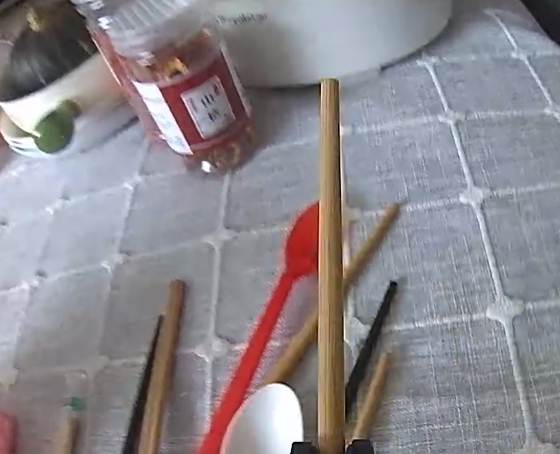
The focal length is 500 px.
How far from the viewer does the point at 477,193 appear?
0.837ft

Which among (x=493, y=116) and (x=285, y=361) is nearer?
(x=285, y=361)

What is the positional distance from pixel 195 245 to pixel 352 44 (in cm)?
16.6

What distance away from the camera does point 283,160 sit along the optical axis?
12.42 inches

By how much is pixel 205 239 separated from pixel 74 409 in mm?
122

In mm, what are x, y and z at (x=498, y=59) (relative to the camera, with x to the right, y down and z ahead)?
(153, -129, 327)

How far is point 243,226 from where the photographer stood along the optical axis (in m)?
0.289

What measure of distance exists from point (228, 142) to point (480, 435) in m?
0.221

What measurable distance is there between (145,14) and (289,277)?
166mm

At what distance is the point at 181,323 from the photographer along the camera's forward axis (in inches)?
10.19

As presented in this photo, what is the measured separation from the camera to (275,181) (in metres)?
0.305

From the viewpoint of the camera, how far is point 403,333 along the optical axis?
0.718 feet

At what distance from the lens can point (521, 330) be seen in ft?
0.660

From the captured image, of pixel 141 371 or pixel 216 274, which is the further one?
pixel 216 274

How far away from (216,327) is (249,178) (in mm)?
105

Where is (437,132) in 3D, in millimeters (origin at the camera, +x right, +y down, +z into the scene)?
(94, -61, 294)

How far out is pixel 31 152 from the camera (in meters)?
0.413

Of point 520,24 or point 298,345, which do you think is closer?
point 298,345

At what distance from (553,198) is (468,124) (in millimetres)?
77

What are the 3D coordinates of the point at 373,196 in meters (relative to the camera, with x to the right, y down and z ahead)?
(0.051, -0.018, 0.276)

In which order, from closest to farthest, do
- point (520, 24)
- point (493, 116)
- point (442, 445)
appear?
point (442, 445) → point (493, 116) → point (520, 24)

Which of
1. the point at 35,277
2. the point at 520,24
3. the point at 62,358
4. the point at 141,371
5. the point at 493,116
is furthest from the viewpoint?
the point at 520,24

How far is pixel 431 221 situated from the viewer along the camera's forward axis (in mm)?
254
